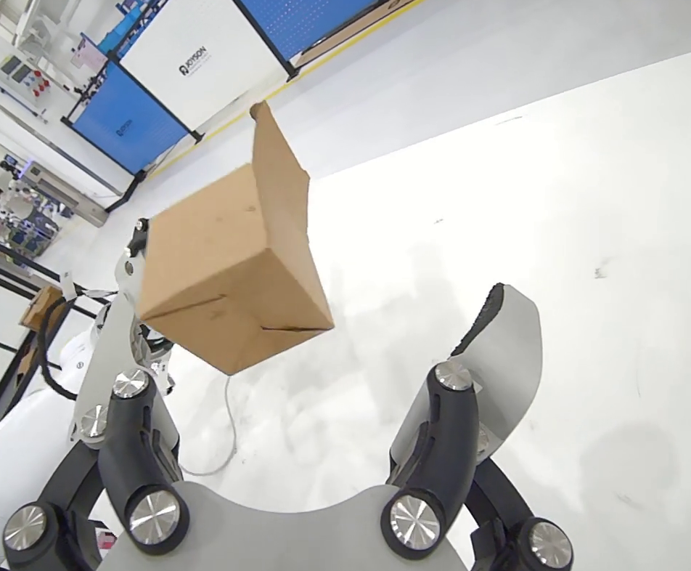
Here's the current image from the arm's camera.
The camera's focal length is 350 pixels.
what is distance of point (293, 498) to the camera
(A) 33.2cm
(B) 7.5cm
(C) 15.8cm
A
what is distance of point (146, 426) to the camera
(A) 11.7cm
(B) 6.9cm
B
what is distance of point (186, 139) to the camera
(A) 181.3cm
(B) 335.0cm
B
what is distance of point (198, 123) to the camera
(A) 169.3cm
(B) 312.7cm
B
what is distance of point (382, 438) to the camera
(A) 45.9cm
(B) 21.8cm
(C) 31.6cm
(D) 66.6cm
C
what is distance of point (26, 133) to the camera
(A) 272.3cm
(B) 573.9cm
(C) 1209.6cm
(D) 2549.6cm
A
